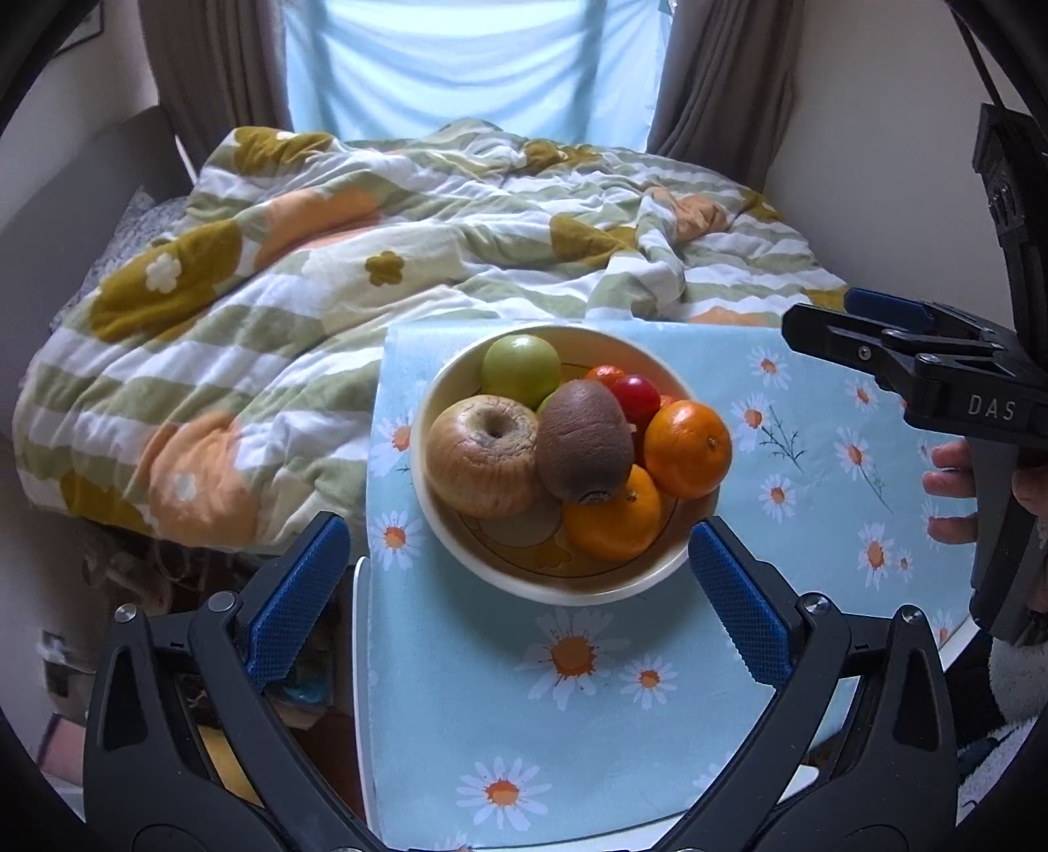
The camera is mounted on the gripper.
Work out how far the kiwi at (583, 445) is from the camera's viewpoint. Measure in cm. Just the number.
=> 19
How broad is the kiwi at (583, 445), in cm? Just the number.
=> 5
